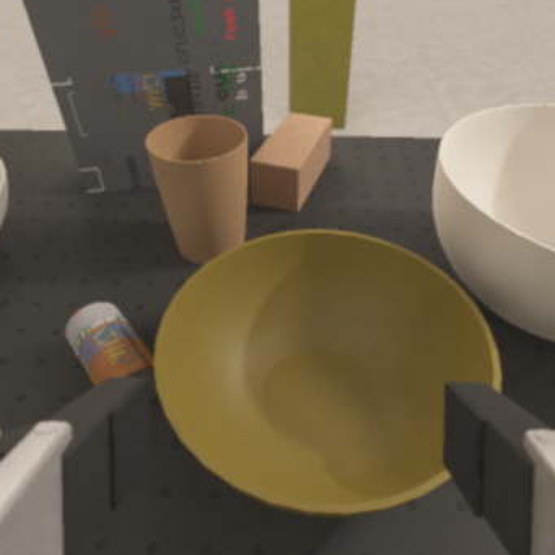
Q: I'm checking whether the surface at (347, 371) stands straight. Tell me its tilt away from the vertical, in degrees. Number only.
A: 90
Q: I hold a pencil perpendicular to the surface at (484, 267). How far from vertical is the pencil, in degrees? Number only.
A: 79
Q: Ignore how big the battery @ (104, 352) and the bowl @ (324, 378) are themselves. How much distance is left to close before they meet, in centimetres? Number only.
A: 1.9
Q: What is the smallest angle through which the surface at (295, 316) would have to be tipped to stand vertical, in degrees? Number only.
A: 48
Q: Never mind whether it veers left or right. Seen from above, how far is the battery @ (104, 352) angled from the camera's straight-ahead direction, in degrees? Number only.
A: 38
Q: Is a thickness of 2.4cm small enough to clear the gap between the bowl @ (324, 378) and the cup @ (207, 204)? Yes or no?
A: yes
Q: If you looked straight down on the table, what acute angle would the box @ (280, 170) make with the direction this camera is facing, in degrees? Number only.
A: 21
